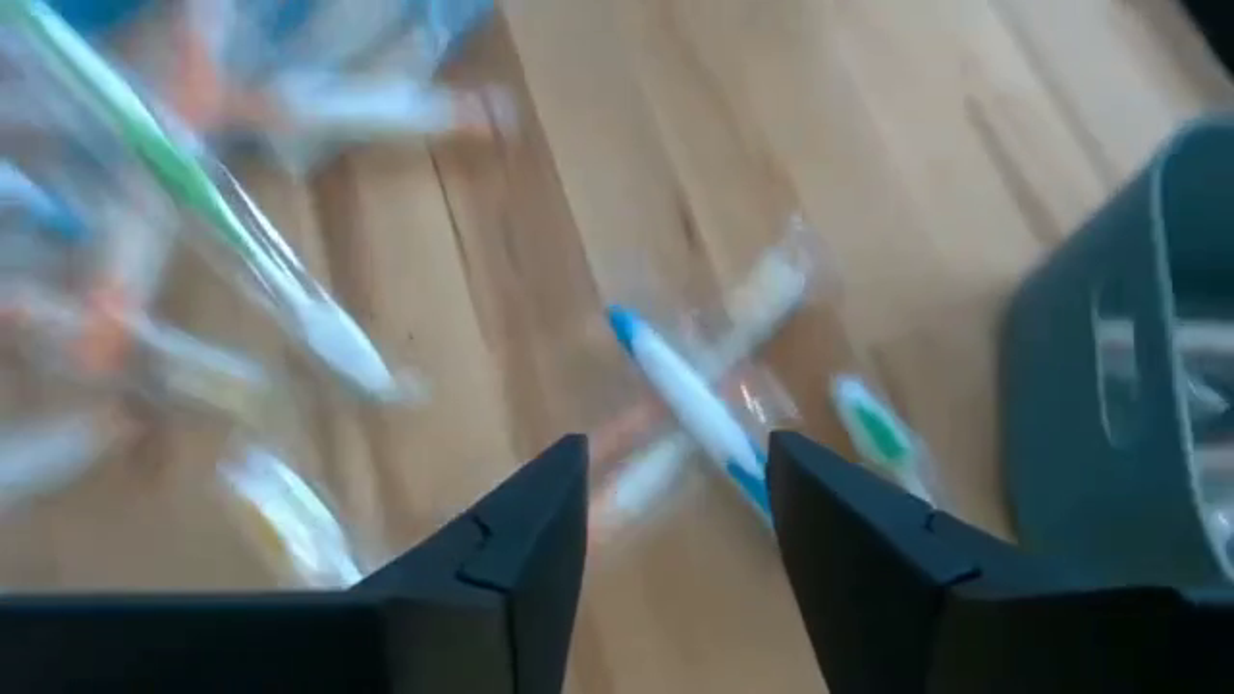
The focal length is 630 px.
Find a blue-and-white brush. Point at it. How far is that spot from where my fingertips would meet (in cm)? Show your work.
Where the fingertips would meet: at (690, 453), depth ≈ 10.9 cm
Blue-and-white brush: at (687, 409), depth ≈ 20.8 cm
Forward = object depth − fingertip depth = 20.8 − 10.9 = 9.9 cm
Right of the fingertips ≈ 0.9 cm
Down from the fingertips ≈ 0.2 cm
Total distance = √(forward² + right² + down²) = √(9.9² + 0.9² + 0.2²) = 9.9 cm
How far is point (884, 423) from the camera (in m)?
0.21
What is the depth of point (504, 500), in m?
0.08
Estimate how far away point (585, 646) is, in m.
0.19
